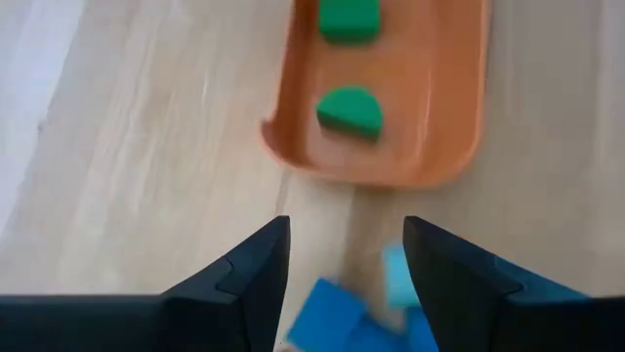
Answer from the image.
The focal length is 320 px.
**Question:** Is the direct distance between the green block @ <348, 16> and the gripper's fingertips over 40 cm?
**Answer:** No

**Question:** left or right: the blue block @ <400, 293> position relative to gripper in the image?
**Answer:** Right

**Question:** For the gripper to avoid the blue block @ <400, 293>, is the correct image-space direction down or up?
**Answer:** Up

